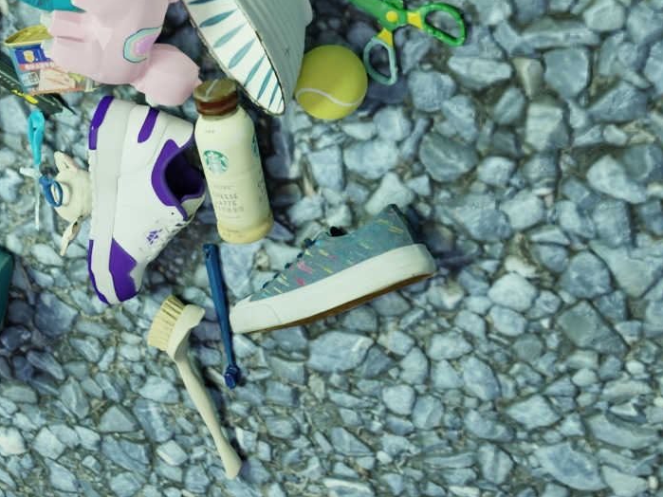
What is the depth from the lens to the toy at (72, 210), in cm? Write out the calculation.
Edges: (60, 151), (63, 255)
True size parallel to the image plane ≈ 11.0 cm
Size in pixels = √((63 - 60)² + (255 - 151)²) = 104 px
Focal length ≈ 870 px
Depth = focal length · true size / size in pixels = 870 · 11.0 / 104 = 92.0 cm
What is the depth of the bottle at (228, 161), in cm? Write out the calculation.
Edges: (213, 79), (246, 243)
True size parallel to the image plane ≈ 15.9 cm
Size in pixels = √((246 - 213)² + (243 - 79)²) = 167 px
Depth = focal length · true size / size in pixels = 870 · 15.9 / 167 = 82.8 cm
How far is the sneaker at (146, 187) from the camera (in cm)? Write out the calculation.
Edges: (111, 95), (111, 305)
True size parallel to the image plane ≈ 21.3 cm
Size in pixels = 305 - 95 = 210 px
Depth = focal length · true size / size in pixels = 870 · 21.3 / 210 = 88.2 cm
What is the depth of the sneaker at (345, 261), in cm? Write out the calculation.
Edges: (230, 323), (426, 245)
True size parallel to the image plane ≈ 20.9 cm
Size in pixels = √((426 - 230)² + (323 - 245)²) = 211 px
Depth = focal length · true size / size in pixels = 870 · 20.9 / 211 = 86.2 cm
